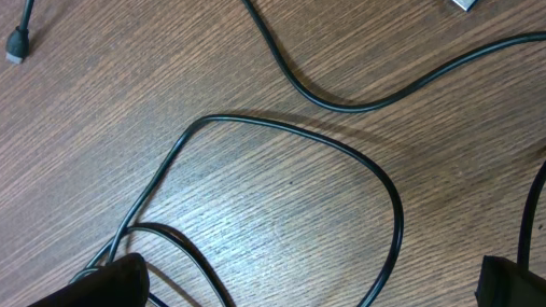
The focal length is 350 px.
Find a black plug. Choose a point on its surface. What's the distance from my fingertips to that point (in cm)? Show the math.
Where the fingertips would meet: pixel (318, 272), depth ~ 9.5 cm
Black plug: pixel (18, 42), depth ~ 21.9 cm
Forward = object depth - fingertip depth = 21.9 - 9.5 = 12.4 cm
Right of the fingertips ~ -19.0 cm
Down from the fingertips ~ -9.9 cm
Distance = sqrt(forward**2 + right**2 + down**2) = sqrt(12.4**2 + (-19.0)**2 + (-9.9)**2) = 24.8 cm
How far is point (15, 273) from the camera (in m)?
0.230
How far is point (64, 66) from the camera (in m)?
0.215
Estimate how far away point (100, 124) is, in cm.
20.6
